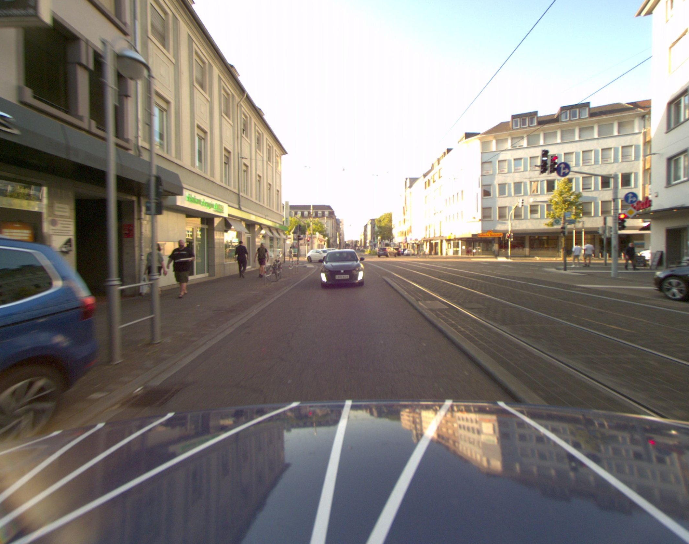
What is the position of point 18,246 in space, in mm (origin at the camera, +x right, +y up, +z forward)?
(-6584, 527, 6062)

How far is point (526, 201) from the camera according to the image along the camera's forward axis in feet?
122

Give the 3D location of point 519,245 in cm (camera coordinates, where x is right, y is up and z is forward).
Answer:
(2526, 387, 4213)

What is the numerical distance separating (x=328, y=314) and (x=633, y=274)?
59.5 ft

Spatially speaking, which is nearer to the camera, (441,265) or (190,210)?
(190,210)

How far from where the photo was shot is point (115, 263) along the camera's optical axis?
30.1 ft

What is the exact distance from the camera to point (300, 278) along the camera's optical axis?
16170 millimetres

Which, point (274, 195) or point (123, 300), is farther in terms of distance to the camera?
point (274, 195)

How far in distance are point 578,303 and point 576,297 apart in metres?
1.10

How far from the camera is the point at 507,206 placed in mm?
38119

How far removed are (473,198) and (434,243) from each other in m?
18.2

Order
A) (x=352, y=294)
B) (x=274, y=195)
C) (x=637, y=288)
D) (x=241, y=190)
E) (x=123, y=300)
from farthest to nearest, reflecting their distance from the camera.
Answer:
(x=274, y=195), (x=241, y=190), (x=637, y=288), (x=352, y=294), (x=123, y=300)

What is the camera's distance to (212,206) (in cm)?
1278

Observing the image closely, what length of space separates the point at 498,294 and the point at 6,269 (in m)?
10.6

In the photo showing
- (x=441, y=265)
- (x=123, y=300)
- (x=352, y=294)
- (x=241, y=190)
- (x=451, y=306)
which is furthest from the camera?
(x=441, y=265)

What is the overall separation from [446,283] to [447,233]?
39.3 m

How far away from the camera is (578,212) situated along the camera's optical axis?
1223 inches

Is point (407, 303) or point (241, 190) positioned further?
point (241, 190)

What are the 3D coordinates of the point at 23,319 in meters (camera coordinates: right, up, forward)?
(-2.60, -0.38, 2.47)

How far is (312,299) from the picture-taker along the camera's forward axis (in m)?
9.74

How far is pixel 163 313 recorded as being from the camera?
7814 millimetres

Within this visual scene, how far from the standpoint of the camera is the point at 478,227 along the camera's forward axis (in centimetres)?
3971

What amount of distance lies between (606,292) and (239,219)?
17.0 m
